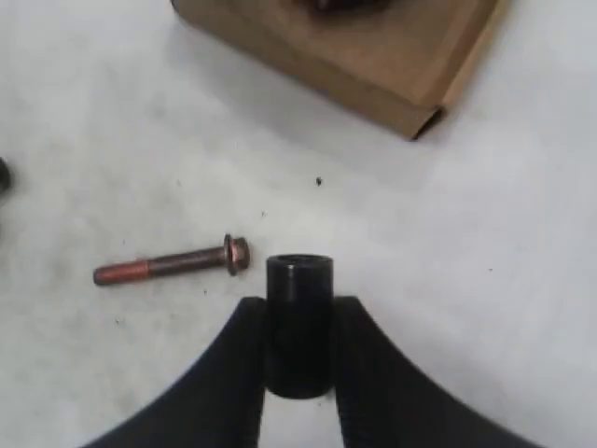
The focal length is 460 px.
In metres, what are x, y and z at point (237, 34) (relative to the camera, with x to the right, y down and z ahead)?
(-0.030, -0.083, 0.225)

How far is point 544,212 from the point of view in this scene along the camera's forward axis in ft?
0.795

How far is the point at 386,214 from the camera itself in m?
0.239

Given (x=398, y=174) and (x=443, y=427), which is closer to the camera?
(x=443, y=427)

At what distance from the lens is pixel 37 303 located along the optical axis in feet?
0.736

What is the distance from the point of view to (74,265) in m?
0.229

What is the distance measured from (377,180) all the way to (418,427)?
0.185 m

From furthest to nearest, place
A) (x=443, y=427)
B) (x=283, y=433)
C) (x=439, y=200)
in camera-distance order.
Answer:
(x=439, y=200)
(x=283, y=433)
(x=443, y=427)

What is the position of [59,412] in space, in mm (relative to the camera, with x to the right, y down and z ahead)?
(-112, 97, 215)

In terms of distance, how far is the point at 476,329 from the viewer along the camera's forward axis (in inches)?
8.99

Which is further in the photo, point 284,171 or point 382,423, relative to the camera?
point 284,171

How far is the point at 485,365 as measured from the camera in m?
0.225

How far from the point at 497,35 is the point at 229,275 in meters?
0.200

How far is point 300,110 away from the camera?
0.816ft

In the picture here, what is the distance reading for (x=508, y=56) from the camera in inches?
10.21

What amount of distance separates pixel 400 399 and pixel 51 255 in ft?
0.687

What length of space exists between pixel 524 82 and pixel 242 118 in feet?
0.519

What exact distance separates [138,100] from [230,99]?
4.9cm

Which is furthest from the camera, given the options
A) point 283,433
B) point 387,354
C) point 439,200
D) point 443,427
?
point 439,200

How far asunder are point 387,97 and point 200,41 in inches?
4.37

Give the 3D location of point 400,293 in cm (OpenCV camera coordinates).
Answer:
(5.1, 4.6, 23.1)

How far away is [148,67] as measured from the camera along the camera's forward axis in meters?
0.250

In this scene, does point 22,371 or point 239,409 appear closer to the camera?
point 239,409
